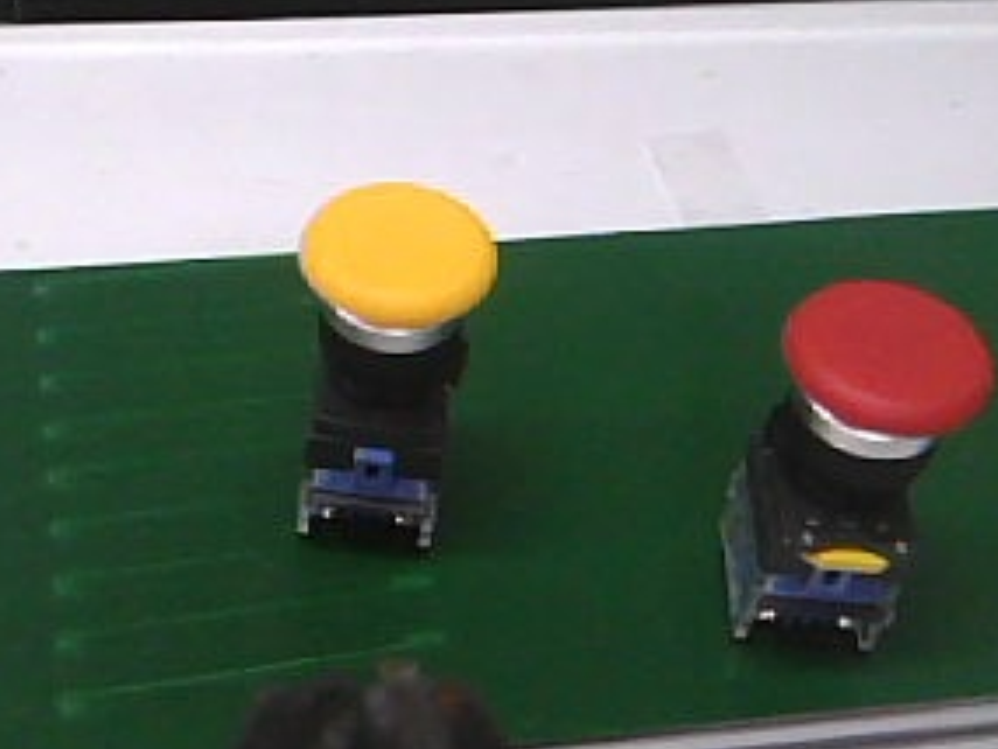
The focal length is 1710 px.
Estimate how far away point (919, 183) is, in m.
0.580
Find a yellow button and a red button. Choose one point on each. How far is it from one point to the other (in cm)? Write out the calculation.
Yellow button: pixel (400, 253), depth ≈ 32.5 cm
Red button: pixel (884, 351), depth ≈ 31.7 cm
Gap in the image plane ≈ 9.1 cm
Depth gap = 32.5 - 31.7 = 0.8 cm
Total distance = √(gap in the image plane² + depth gap²) = √(9.1² + 0.8²) = 9.1 cm
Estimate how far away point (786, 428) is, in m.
0.334
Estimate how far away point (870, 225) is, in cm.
45.4
